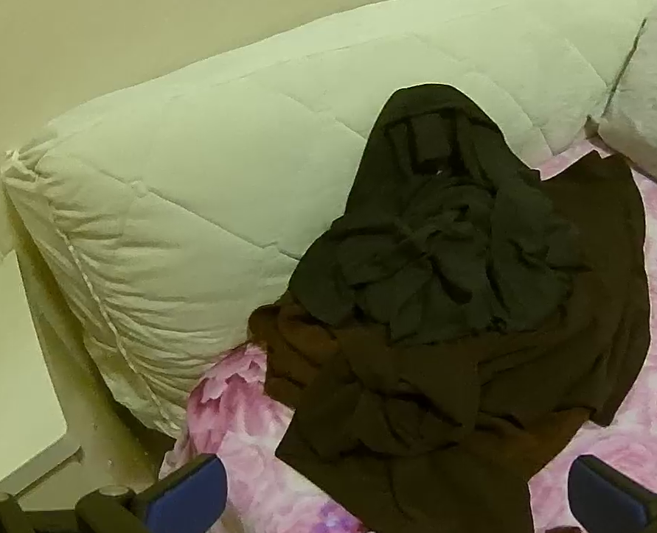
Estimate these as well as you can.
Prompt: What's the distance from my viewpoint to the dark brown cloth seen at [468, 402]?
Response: 58.6cm

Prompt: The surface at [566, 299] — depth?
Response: 66.9cm

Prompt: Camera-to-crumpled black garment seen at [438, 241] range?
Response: 70.5cm

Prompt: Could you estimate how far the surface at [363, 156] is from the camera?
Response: 78.9cm

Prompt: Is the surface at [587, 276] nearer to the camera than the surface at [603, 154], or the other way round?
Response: the surface at [587, 276]

